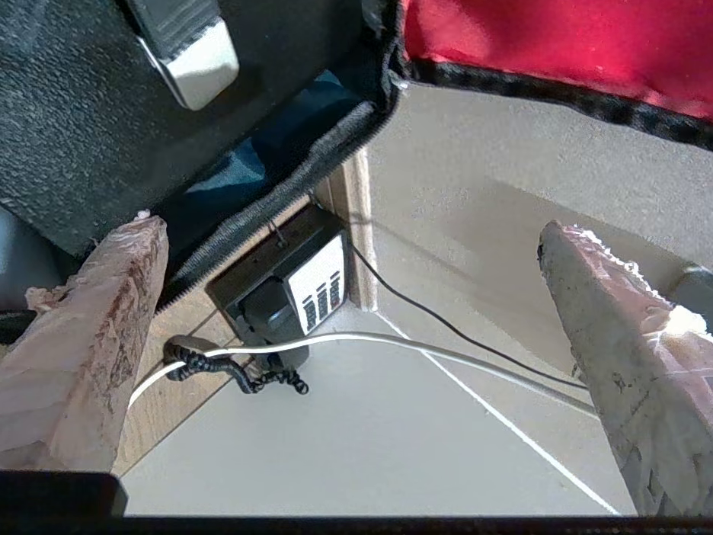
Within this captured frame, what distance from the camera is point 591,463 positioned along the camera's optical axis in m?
0.54

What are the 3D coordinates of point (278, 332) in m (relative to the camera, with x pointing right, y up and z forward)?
(-0.091, -0.075, 0.562)

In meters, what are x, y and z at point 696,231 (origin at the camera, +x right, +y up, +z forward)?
(0.178, 0.019, 0.273)

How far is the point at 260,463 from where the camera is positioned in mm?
623

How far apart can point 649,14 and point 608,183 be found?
114 mm

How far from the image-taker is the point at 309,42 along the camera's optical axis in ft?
0.74

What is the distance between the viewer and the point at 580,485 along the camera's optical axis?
60.2 cm

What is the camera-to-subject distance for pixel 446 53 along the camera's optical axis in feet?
0.82

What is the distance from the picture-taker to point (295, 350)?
63.9 cm

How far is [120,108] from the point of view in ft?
0.57

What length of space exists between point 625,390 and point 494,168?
27.3cm

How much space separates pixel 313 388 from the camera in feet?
2.21

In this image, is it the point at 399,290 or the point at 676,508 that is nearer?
the point at 676,508

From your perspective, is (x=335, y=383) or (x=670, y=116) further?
(x=335, y=383)

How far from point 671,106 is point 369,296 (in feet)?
1.62

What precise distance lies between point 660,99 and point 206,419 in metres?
0.61

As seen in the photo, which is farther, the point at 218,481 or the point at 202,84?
the point at 218,481

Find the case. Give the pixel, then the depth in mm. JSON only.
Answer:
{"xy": [55, 107], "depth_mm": 154}
